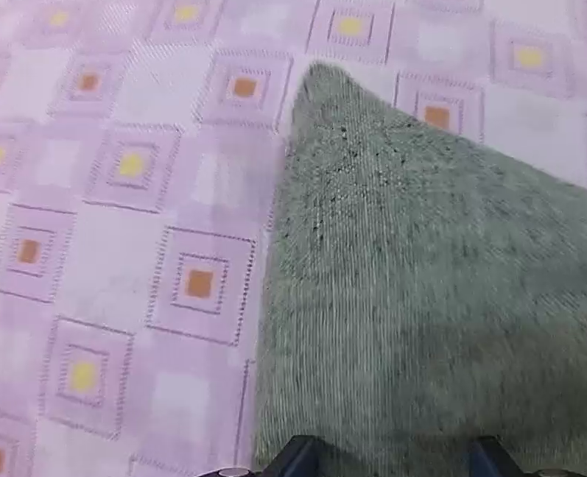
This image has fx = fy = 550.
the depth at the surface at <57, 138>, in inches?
9.0 inches
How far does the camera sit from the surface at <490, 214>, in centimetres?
15.7 centimetres
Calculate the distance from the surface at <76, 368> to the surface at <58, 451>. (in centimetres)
3.1 centimetres
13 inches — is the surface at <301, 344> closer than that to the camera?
yes
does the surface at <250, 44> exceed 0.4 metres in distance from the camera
no
